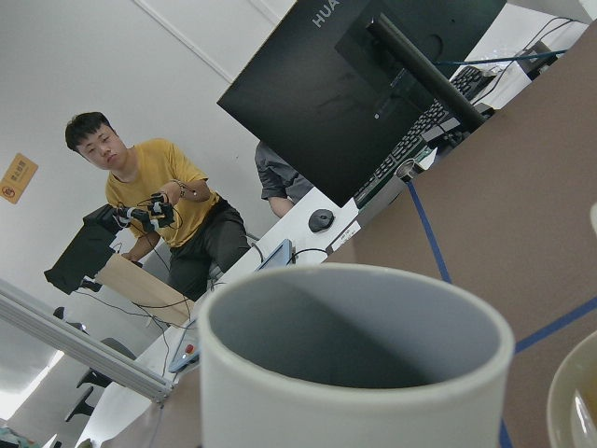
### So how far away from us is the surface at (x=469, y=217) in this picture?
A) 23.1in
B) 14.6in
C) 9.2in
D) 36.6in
A

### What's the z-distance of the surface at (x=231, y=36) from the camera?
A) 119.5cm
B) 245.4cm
B

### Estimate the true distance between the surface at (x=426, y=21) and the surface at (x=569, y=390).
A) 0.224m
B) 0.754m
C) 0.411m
B

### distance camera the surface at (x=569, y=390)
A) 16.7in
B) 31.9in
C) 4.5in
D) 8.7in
D

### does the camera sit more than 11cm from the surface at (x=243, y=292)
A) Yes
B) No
A

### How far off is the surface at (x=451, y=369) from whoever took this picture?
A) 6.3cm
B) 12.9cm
B

